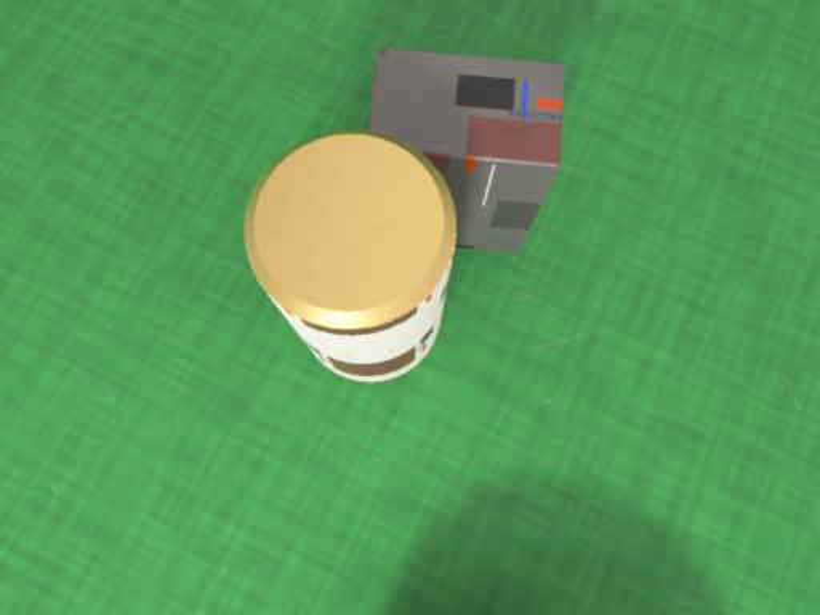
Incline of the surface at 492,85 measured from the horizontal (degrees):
0°
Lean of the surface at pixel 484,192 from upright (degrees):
0°
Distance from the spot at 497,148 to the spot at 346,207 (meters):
0.067 m
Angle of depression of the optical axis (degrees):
76°
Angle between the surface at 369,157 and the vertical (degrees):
90°
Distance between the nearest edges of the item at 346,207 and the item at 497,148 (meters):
0.005 m
